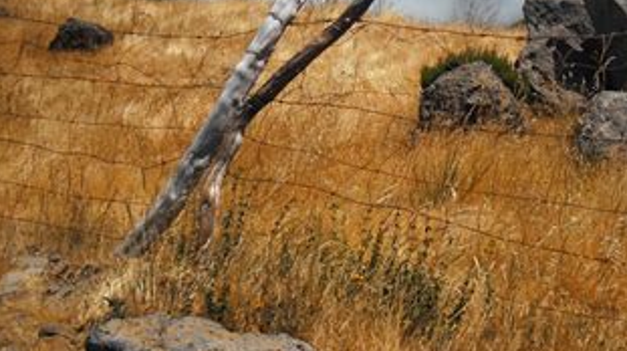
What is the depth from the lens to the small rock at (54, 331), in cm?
352.1
